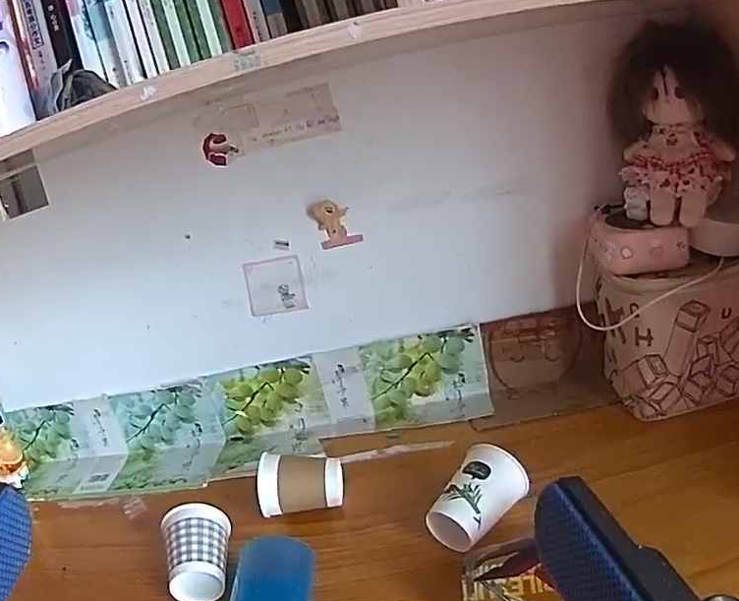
Question: Looking at this photo, would you say the spot at pixel (566, 18) is nearer to the camera than the spot at pixel (546, 251)?
Answer: Yes.

Question: For this image, determine the depth of the spot at pixel (469, 157). Use a full sentence.
Answer: The distance from the camera to the spot at pixel (469, 157) comes out to 68.9 cm.

Question: Depth estimate for the spot at pixel (312, 166), please. Use a full sentence.
Answer: Looking through the camera, the spot at pixel (312, 166) is about 69.5 cm away.

